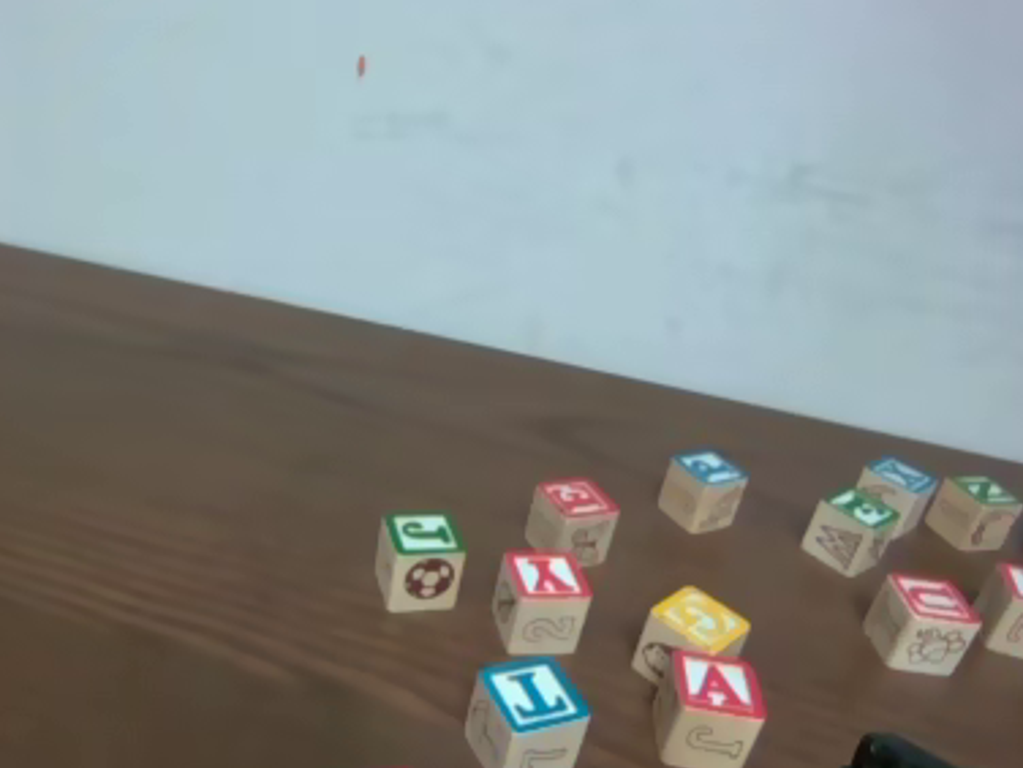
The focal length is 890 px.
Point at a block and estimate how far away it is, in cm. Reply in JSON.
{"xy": [526, 725], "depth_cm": 28.9}
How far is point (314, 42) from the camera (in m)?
0.562
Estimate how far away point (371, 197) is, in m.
0.600
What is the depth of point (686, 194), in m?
0.552
